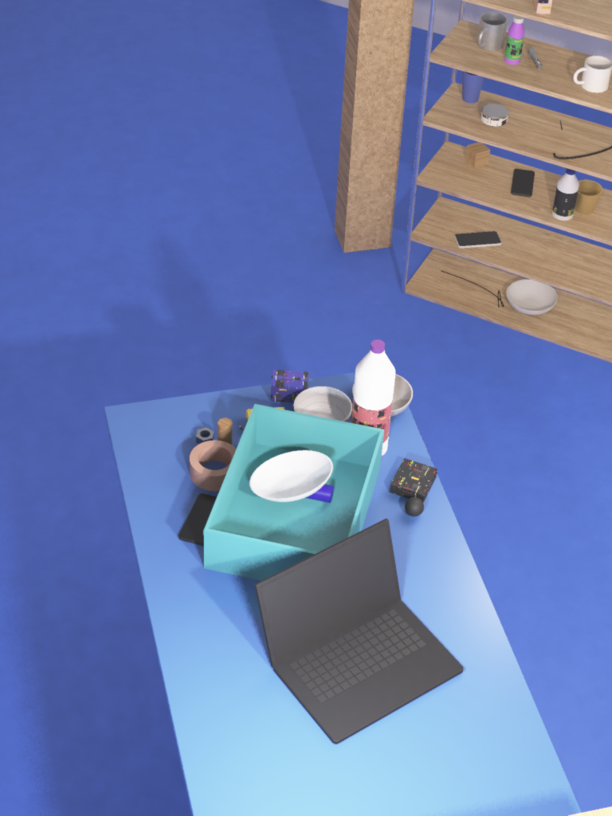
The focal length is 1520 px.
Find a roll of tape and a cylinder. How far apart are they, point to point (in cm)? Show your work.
Roll of tape: pixel (206, 456), depth ≈ 346.2 cm
Cylinder: pixel (225, 430), depth ≈ 346.4 cm
Gap in the image plane ≈ 7.1 cm
Depth gap = 346.4 - 346.2 = 0.2 cm
Total distance = √(gap in the image plane² + depth gap²) = √(7.1² + 0.2²) = 7.1 cm
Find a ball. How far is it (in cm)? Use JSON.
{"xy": [414, 507], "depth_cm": 334.9}
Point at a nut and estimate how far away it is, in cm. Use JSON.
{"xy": [204, 433], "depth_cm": 353.1}
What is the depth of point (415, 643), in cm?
310.6
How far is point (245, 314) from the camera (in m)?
5.076
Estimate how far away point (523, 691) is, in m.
3.044
